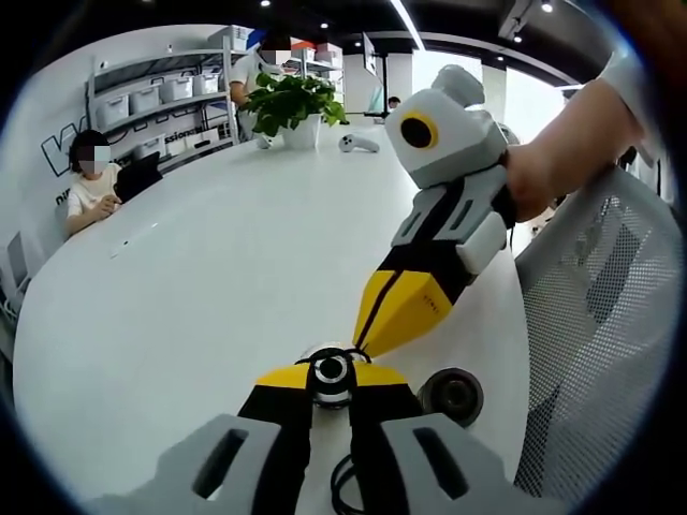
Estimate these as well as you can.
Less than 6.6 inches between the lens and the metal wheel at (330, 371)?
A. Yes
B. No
A
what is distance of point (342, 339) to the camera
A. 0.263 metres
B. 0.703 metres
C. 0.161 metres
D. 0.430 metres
C
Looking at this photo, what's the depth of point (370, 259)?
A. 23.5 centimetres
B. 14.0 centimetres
A
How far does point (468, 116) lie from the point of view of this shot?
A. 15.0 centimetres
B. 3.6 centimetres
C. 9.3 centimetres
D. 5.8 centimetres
C
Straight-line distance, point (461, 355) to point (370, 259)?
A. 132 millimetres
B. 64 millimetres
A
